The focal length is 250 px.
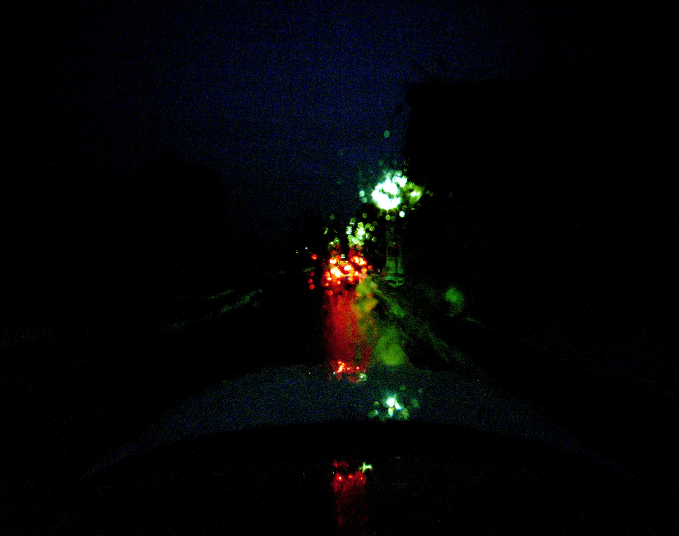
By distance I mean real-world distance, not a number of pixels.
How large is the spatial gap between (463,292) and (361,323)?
310cm

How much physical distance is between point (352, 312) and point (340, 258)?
46.3 meters

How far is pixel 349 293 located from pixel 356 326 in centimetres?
718

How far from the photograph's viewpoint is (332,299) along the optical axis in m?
11.9

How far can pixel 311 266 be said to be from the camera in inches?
2032

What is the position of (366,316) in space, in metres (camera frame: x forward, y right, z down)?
(7.99, 0.70, 1.54)

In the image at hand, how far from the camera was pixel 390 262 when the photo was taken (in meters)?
26.4

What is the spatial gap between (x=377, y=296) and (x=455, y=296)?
16.9 feet

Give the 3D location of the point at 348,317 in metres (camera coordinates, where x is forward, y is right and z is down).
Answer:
(7.83, 0.12, 1.57)

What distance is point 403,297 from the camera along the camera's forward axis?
36.3ft

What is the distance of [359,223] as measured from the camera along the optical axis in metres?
56.1

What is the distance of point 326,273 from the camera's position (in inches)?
687

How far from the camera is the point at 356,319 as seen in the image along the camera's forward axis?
7.57m

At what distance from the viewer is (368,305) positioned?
9.97m

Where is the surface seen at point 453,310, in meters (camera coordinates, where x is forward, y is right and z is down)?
(7.38, 3.17, 1.27)

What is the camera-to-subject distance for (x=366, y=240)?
5361 cm
